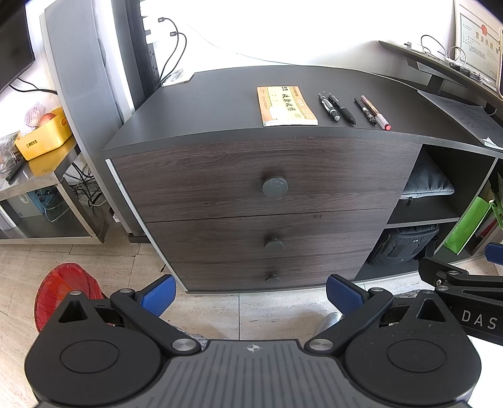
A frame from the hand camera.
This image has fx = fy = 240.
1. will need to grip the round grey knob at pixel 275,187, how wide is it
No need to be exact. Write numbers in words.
two inches
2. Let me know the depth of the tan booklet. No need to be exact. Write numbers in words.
sixteen inches
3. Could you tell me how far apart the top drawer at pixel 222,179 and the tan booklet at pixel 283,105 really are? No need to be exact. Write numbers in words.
seven inches
